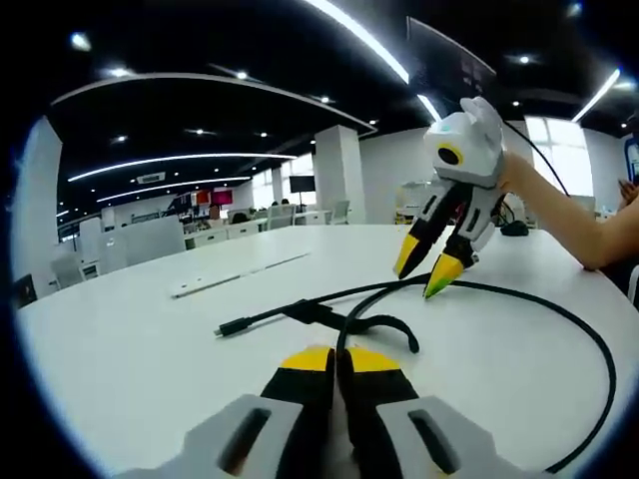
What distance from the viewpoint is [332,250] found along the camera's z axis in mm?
460

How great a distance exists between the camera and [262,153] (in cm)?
491.9

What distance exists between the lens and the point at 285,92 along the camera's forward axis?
245.2cm

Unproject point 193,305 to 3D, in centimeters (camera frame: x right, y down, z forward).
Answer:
(-18.5, 7.7, 22.2)

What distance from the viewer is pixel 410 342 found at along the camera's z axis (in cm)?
12.6

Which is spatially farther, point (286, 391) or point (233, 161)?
point (233, 161)

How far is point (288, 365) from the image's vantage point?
0.270 feet

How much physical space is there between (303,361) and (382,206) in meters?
4.988

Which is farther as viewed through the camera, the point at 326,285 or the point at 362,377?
the point at 326,285

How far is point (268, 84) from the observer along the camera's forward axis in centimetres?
217.6

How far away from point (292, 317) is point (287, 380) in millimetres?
125

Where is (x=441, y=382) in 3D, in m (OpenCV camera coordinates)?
(0.061, 0.079, 0.092)

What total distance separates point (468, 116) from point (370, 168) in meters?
5.167

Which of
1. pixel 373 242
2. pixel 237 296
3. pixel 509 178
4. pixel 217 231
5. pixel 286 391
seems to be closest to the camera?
pixel 286 391

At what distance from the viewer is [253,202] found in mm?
5622

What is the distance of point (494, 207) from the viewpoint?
0.161 metres

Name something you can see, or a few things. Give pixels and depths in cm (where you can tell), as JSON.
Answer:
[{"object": "black charging cable", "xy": [519, 294]}, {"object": "long thin pale strip", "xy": [240, 274], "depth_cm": 34.0}, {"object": "white table", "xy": [120, 379]}, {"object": "black Velcro strap", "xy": [358, 325], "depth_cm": 15.9}]

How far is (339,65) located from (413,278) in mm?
3269
